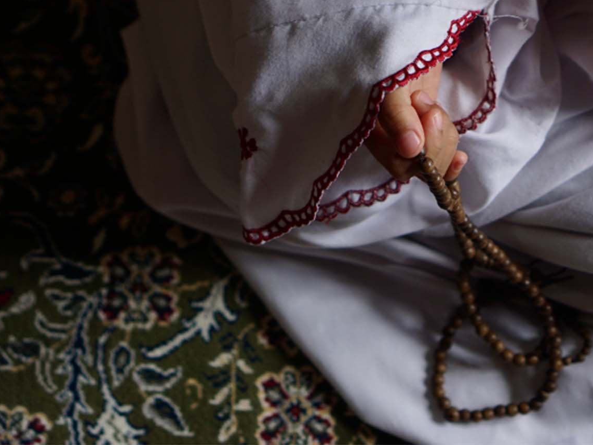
How much distance separates the camera from the bead string at (471, 308)? Answer in cm. Digits only. 98.8
How far does point (163, 291) lie from the point of view of this shot? Answer in cm. Digits only. 106.8
How far are point (51, 368) and the bead string at (471, 308) from each other? Answer in cm. Digits only. 33.3
How far are point (99, 198) and point (163, 291) from each other? Answer in cm. Digits only. 9.7
Guess how far point (99, 198) is from the lens. Answer in cm. Digits only. 109.2
what depth is point (51, 368) at
Answer in cm. Digits only. 103.0
If I'm looking through this camera, how far away is point (73, 122)? Answer in cm. Digits only. 111.6
